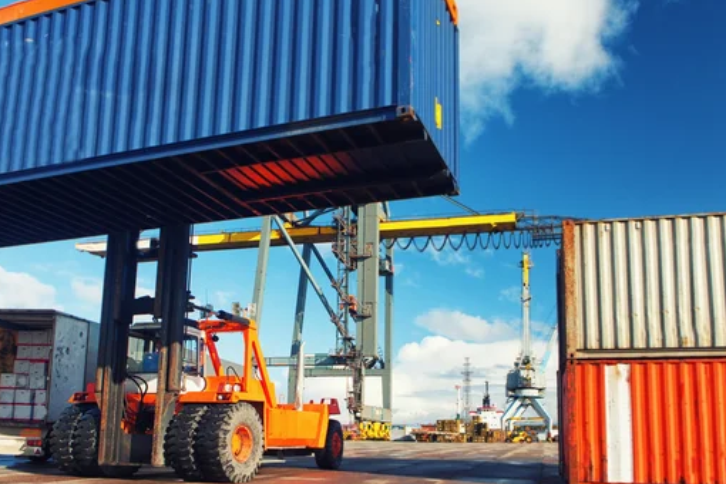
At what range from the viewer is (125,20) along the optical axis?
12378mm

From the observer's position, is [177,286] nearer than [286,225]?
Yes

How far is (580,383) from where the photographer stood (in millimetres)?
11662

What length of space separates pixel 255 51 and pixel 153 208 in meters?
4.04

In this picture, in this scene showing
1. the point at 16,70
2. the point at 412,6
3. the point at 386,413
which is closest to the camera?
the point at 412,6

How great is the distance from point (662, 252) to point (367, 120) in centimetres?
504

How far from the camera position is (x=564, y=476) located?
13628mm

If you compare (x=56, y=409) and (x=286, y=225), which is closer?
(x=56, y=409)

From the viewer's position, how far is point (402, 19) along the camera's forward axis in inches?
418

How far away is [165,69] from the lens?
11.9 meters

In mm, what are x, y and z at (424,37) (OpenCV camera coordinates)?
(929, -3068, 11466)

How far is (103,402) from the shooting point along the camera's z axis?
1319cm

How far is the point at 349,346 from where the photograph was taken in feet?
151

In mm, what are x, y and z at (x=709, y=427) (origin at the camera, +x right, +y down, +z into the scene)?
(4963, 2659, 11098)

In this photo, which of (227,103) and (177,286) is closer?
(227,103)

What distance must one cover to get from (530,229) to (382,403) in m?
13.7

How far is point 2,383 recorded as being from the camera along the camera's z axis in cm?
1564

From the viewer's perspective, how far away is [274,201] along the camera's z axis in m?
14.1

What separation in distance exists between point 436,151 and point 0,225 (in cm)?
925

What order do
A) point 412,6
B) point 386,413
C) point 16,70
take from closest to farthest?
point 412,6
point 16,70
point 386,413

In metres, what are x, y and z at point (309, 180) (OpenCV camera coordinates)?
(-0.93, -1.08, 13.38)

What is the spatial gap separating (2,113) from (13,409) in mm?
6004

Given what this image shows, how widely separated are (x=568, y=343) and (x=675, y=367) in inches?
60.7
